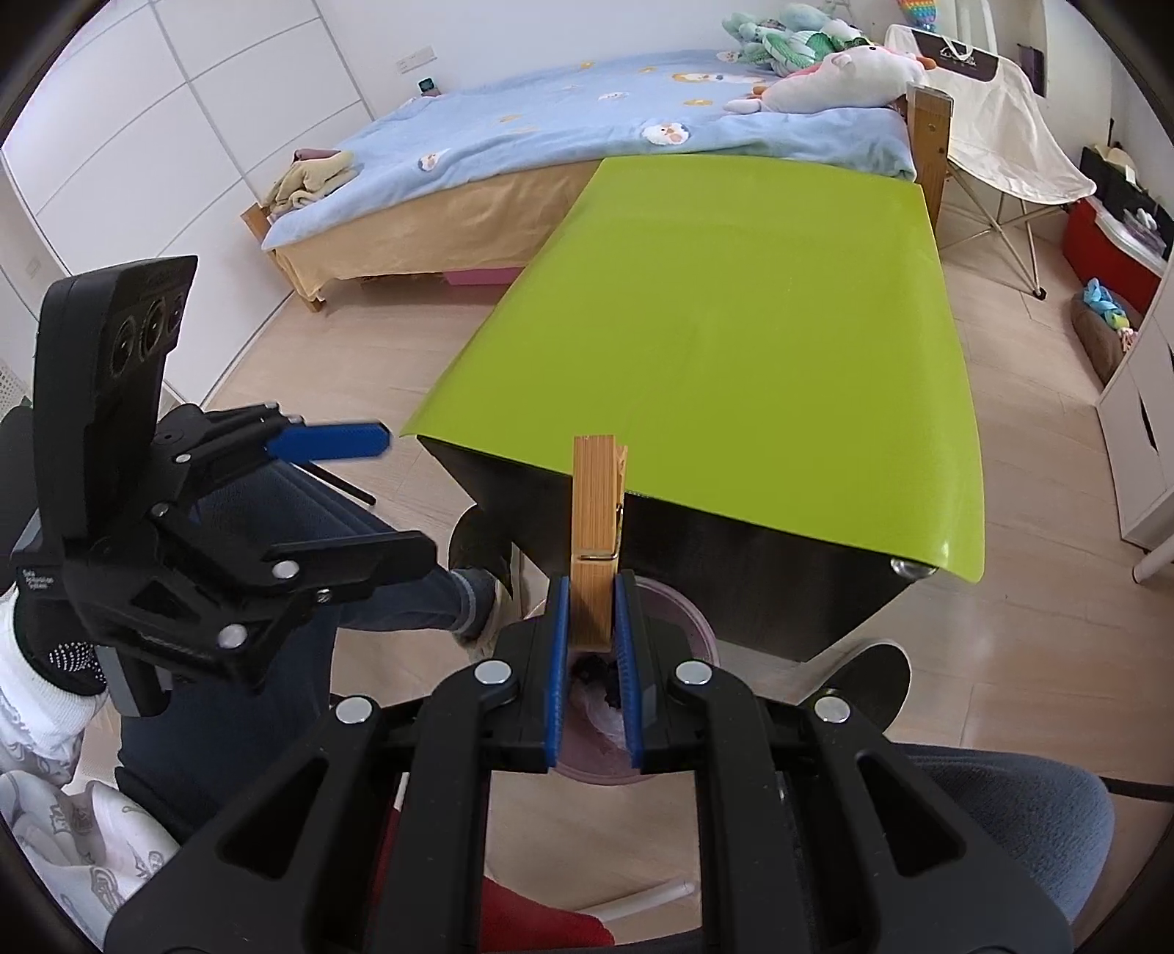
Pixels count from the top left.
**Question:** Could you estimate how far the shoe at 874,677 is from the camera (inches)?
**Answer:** Depth: 17.4 inches.

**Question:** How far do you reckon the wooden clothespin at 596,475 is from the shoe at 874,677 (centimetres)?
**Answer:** About 54.4 centimetres, straight-line.

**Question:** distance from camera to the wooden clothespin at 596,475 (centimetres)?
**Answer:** 12.4 centimetres from the camera.

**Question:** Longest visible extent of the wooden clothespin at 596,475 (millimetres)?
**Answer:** Roughly 60 millimetres at its longest.

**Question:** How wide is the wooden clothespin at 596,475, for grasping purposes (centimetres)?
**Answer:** Roughly 1.3 centimetres.

